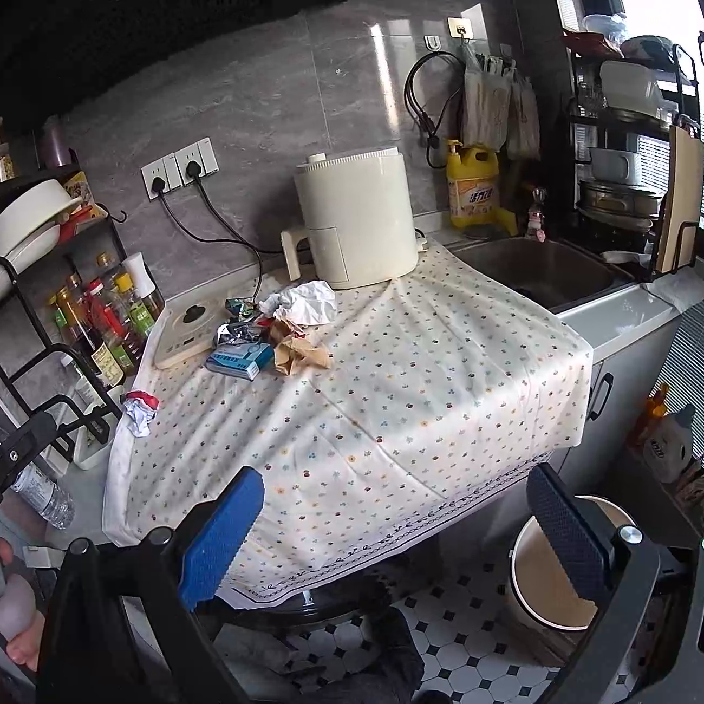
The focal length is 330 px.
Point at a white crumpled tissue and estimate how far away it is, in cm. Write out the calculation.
Pixel: (305, 304)
Edge pixels: (293, 286), (303, 327)
Span in the image = √((303 - 293)² + (327 - 286)²) = 42 px
Physical span ≈ 6.9 cm
Distance = focal length × physical span / span in the image = 330 × 6.9 / 42 = 54.2 cm
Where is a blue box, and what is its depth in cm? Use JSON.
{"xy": [240, 360], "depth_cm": 47.5}
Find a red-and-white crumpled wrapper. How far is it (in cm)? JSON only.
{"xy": [139, 412], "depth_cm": 40.1}
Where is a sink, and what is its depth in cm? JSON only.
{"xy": [540, 268], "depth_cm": 75.8}
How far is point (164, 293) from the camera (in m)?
0.68
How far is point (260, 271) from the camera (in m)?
0.74
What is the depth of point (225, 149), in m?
0.54
